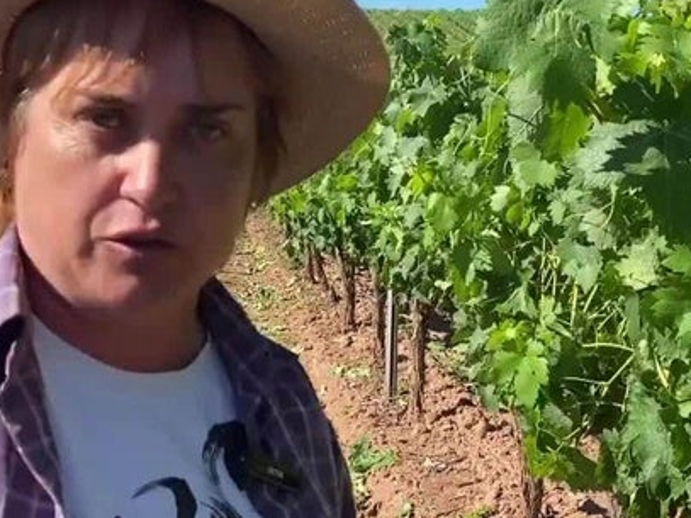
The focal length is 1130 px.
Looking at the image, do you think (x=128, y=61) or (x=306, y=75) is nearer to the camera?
(x=128, y=61)

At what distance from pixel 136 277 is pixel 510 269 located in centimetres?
315

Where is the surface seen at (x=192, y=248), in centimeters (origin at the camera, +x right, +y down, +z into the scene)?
(-18, -1, 129)

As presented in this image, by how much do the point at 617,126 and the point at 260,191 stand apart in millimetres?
818

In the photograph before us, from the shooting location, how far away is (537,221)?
3.91 metres

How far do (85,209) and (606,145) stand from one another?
3.84 feet

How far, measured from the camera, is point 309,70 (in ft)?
5.54

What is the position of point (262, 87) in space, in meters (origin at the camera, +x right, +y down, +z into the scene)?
(-0.11, -0.23, 1.52)

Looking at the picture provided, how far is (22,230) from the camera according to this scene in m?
1.33

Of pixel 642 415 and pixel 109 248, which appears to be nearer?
pixel 109 248

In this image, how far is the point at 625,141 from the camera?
6.92 ft

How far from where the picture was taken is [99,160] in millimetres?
1247

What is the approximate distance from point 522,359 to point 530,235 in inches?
19.0

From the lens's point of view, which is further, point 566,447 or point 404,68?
point 404,68

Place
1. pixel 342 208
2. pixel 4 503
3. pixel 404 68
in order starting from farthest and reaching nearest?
pixel 342 208
pixel 404 68
pixel 4 503

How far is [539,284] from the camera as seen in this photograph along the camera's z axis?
4.32 m

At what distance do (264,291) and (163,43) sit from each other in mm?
12796

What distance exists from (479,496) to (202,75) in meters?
5.20

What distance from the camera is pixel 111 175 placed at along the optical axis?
124 cm

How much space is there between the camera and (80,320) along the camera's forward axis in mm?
1358

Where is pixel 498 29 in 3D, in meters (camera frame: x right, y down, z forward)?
(0.28, -0.43, 2.12)

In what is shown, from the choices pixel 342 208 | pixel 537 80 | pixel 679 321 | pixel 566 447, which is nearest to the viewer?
pixel 537 80

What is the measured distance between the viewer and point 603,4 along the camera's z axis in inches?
81.0
